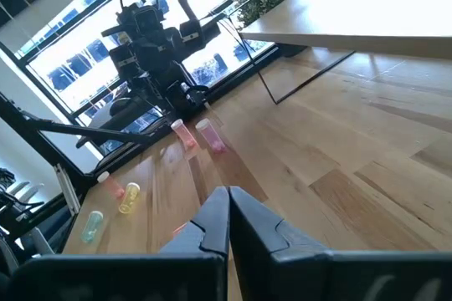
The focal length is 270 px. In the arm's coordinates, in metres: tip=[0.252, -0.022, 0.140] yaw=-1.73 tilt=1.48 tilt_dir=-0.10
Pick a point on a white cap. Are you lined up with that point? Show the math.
White cap: pixel (202, 124)
Going straight down, the gripper lands: below the picture
Error right in the picture ≈ -0.087 m
Error up in the picture ≈ 0.422 m
Picture right, in the arm's axes = (cos(yaw), sin(yaw)) = (cos(-1.73), sin(-1.73)) = (-0.159, -0.987)
Picture up, in the arm's axes = (-sin(yaw), cos(yaw)) = (0.987, -0.159)
Move = error right * picture right + error up * picture up = -0.087 * (-0.159, -0.987) + 0.422 * (0.987, -0.159) = (0.430, 0.019) m
Goal = tip + move = (0.252, -0.022) + (0.430, 0.019) = (0.682, -0.003) m
Distance to move = sqrt(0.430^2 + 0.019^2) = 0.430 m
Lined up (within 0.02 m)? 0.430 >= 0.02, so no
